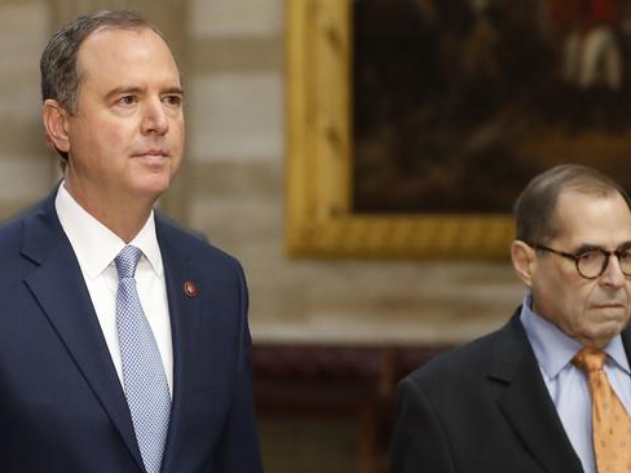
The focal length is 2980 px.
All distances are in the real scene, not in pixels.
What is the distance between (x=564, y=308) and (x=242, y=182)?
1372 cm

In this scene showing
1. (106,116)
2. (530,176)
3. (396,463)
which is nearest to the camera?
(106,116)

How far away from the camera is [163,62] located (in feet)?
21.1

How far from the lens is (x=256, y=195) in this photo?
70.2 ft

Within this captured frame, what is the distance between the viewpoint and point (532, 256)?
7.93 m

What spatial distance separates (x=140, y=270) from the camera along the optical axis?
22.1 feet

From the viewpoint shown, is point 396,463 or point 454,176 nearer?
point 396,463

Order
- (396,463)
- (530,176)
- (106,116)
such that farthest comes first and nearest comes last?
(530,176), (396,463), (106,116)

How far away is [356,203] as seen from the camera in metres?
21.3

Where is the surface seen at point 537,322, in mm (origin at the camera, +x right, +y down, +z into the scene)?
(595, 231, 7987)

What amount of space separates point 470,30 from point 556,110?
84 centimetres

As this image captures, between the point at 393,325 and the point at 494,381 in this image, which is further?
the point at 393,325

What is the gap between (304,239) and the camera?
69.2 ft

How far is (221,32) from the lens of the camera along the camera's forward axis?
2151 cm

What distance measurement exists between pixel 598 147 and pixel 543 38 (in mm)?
865

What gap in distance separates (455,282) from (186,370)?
14609 mm

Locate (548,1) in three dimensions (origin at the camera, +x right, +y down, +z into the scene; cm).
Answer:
(163, -164, 2084)

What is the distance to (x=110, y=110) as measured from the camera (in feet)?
21.0

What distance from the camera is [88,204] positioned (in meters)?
6.65

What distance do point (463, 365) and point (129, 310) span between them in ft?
5.39

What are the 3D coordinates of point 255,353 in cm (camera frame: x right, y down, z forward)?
(-42, 81, 2062)

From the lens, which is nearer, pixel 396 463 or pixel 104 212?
pixel 104 212

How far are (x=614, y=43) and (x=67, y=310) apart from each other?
48.0 feet
